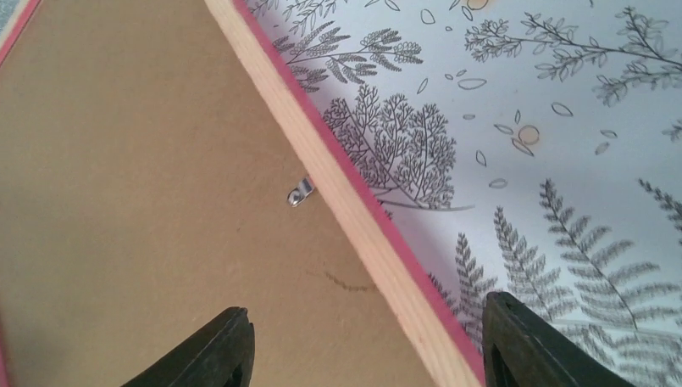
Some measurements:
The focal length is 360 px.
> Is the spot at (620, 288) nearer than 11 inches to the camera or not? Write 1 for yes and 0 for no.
1
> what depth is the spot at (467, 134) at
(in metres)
0.150 metres
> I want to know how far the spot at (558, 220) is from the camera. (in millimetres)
132 millimetres
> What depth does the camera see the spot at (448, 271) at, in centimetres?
14.9 centimetres
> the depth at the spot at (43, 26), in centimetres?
31.9 centimetres
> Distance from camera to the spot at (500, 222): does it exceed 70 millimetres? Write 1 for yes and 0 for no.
1
